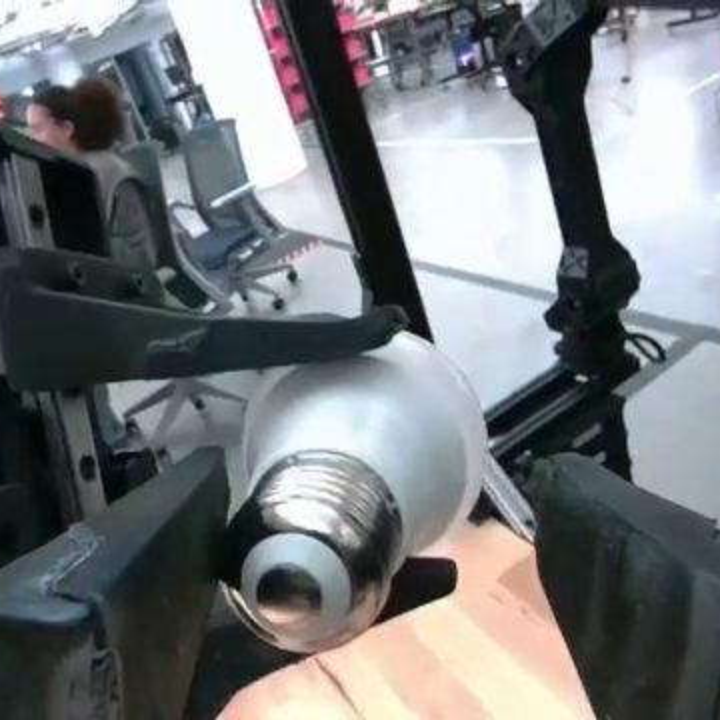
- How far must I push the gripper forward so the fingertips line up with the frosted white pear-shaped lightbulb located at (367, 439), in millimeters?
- ~5 mm.
